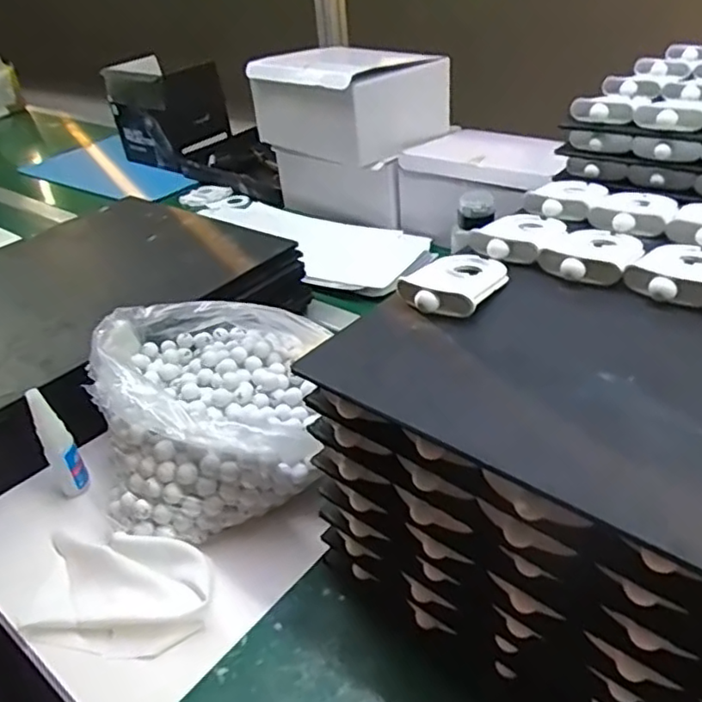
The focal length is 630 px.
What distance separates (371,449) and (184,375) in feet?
0.880

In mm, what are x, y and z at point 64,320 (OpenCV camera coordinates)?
(-302, -32, 660)

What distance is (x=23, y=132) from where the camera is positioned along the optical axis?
1.816m

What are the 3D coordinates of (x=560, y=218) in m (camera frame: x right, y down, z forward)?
(0.175, -0.111, 0.526)

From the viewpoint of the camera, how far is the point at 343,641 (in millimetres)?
437

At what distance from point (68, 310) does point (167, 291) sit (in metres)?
0.107

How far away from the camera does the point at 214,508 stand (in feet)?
1.620

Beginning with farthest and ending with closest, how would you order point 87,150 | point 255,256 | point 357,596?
point 87,150 → point 255,256 → point 357,596

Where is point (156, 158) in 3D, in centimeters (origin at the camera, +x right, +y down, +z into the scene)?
(-43.9, -43.4, 141.6)

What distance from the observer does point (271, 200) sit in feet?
3.812

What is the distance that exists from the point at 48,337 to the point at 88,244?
10.20 inches

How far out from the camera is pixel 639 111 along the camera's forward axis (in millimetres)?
551

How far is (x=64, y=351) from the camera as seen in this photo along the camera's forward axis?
1.974 ft

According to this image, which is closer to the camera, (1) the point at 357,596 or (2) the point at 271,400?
(1) the point at 357,596

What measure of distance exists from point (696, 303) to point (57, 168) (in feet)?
4.657

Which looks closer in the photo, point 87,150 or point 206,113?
point 206,113

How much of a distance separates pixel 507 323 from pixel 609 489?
0.480 feet

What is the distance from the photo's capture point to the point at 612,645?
31.4cm

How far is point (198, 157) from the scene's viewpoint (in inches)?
51.11

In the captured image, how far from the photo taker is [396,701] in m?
0.403

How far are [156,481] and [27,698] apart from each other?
59.8 centimetres

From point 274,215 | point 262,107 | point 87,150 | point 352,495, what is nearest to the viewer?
point 352,495

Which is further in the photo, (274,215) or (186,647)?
(274,215)
